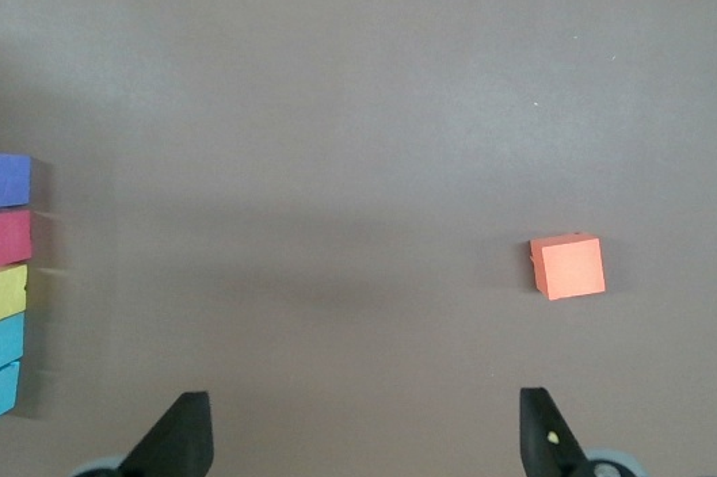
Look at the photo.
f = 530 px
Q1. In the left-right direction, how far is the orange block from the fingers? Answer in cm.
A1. right: 19.2

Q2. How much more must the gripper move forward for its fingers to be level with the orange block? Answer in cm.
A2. 39.1

